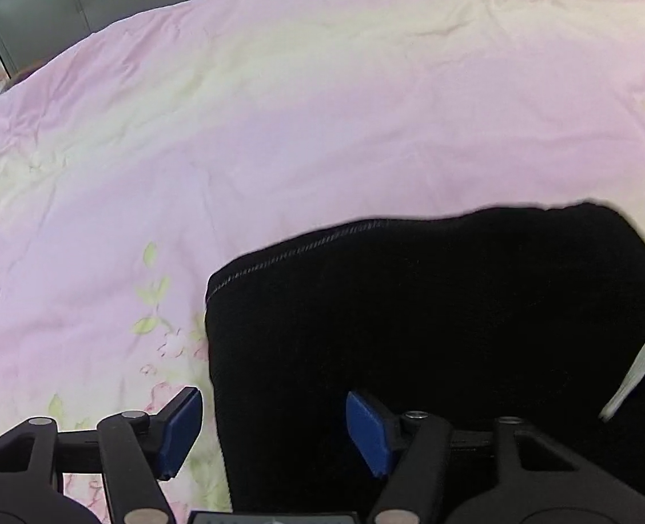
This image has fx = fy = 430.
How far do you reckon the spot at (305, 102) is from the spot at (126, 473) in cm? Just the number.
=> 44.9
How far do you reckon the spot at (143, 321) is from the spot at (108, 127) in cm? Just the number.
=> 34.8
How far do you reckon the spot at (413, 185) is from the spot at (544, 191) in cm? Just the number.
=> 11.8
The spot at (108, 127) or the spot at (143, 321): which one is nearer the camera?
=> spot at (143, 321)
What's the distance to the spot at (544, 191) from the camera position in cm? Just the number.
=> 33.1
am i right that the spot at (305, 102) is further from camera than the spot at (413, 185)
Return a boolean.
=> true
